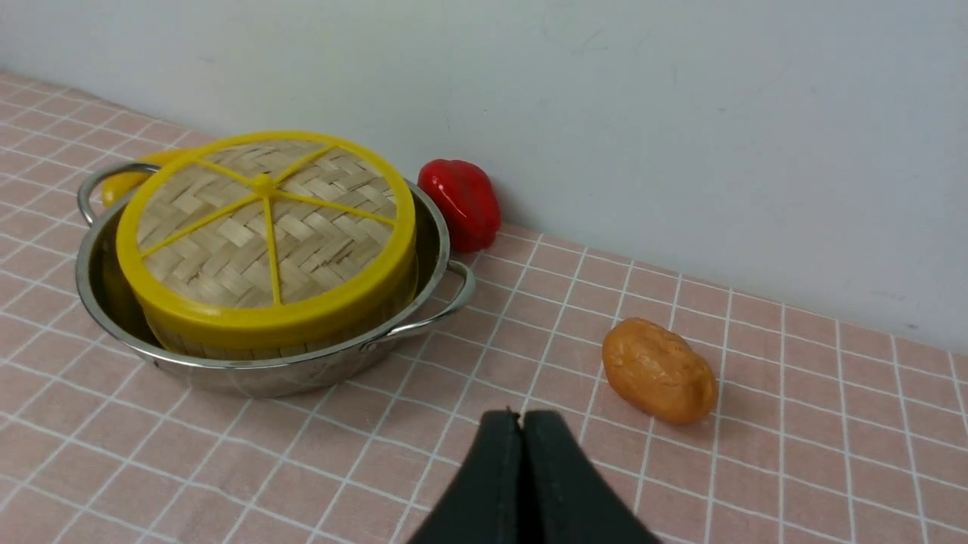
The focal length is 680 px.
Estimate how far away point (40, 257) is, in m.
0.621
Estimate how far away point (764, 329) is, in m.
0.614
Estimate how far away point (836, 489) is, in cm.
48.8
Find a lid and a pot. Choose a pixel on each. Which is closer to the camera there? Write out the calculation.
Lid: pixel (300, 187), depth ≈ 54.1 cm
Pot: pixel (293, 375), depth ≈ 47.6 cm
Depths: 47.6 < 54.1
Closer to the camera: pot
